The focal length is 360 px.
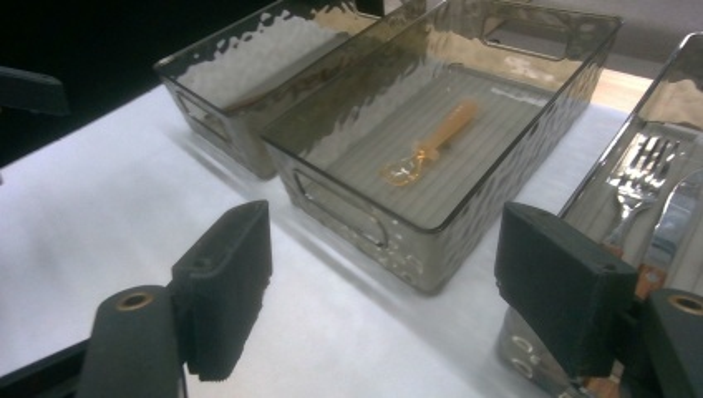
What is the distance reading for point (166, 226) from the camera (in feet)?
1.054

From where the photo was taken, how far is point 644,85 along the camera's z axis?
0.341m

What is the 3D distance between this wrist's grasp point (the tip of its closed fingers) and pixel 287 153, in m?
0.142

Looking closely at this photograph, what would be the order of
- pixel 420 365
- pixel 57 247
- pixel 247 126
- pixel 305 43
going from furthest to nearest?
pixel 305 43
pixel 57 247
pixel 247 126
pixel 420 365

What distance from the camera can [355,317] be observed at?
238mm

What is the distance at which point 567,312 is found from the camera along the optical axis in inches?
2.81

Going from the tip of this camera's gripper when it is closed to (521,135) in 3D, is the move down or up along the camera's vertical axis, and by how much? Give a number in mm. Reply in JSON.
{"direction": "up", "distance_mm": 45}

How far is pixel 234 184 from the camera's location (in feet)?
1.125

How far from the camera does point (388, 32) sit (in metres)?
0.363

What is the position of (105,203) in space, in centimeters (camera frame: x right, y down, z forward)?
(-24.3, 0.4, 35.4)

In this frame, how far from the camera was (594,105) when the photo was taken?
0.333m

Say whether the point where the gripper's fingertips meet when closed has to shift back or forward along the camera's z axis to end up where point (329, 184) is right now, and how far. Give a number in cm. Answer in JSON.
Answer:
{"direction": "forward", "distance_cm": 11.1}

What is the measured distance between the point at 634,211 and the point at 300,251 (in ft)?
0.801

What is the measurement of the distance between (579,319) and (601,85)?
0.373m

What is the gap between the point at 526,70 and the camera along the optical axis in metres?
0.362

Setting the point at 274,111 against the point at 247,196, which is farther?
the point at 247,196

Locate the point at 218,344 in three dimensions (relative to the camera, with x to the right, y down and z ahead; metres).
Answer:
(-0.025, 0.027, 0.067)

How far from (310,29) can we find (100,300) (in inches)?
15.37

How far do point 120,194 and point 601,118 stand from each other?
0.462 meters

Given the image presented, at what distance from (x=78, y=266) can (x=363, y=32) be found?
32.9 centimetres

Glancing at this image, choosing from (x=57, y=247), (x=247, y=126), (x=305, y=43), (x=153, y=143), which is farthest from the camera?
(x=305, y=43)

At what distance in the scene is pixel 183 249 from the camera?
0.985ft

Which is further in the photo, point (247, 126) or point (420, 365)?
point (247, 126)

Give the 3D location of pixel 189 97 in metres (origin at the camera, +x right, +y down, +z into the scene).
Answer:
(-0.145, -0.092, 0.323)

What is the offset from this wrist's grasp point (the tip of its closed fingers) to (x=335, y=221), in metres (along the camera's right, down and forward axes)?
(-0.020, 0.010, 0.152)

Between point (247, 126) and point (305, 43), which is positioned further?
point (305, 43)
